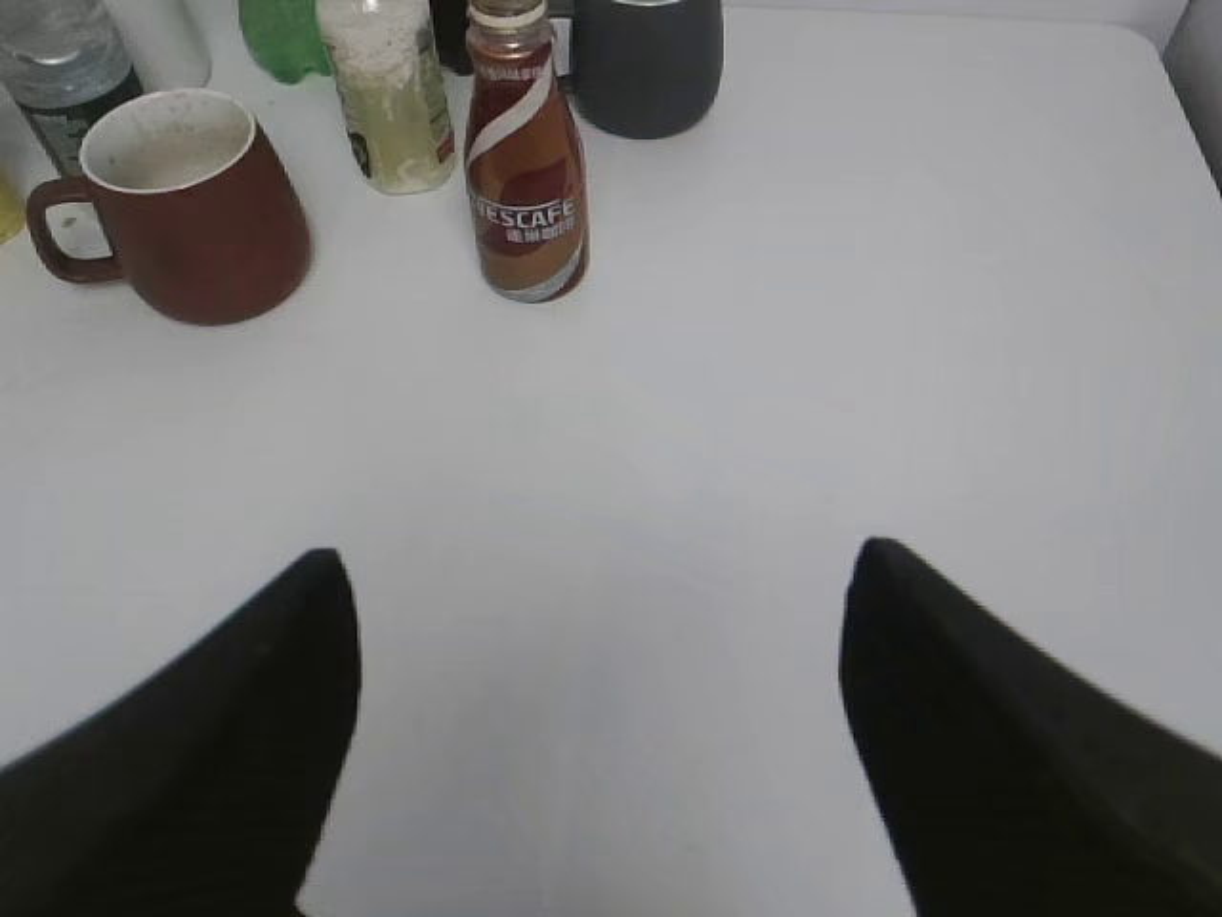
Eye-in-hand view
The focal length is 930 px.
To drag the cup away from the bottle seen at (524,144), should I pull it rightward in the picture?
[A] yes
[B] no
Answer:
[B] no
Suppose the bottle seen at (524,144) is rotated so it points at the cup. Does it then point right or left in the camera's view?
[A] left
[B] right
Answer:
[A] left
